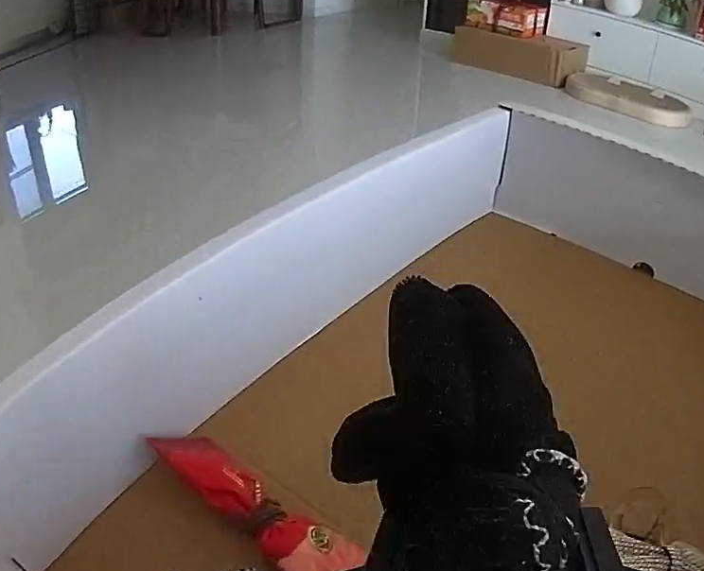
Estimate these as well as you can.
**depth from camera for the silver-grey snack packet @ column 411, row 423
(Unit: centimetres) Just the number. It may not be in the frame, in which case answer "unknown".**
unknown

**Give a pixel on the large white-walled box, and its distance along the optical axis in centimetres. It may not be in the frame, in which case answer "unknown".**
column 198, row 327, 29.1 cm

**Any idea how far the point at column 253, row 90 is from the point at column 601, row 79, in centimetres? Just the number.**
174.3

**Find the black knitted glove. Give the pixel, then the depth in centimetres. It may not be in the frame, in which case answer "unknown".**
column 472, row 478, 9.5 cm

